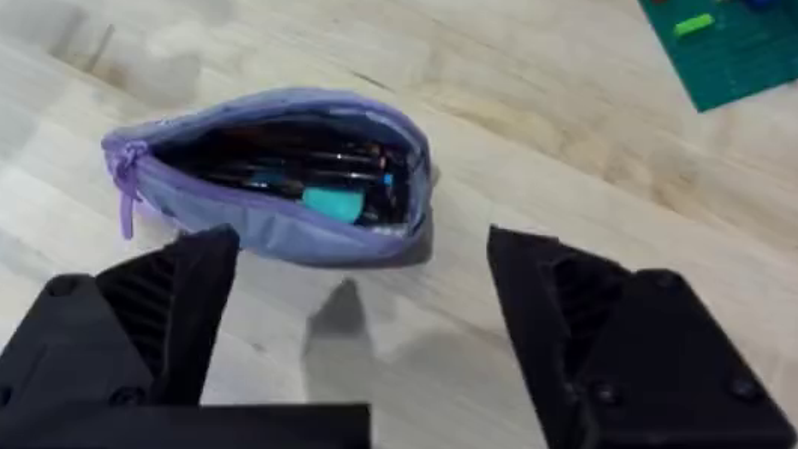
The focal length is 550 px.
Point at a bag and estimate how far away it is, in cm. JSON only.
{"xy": [288, 232], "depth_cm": 31.5}
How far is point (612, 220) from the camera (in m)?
0.380
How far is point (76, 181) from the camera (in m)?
0.424
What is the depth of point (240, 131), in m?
0.365
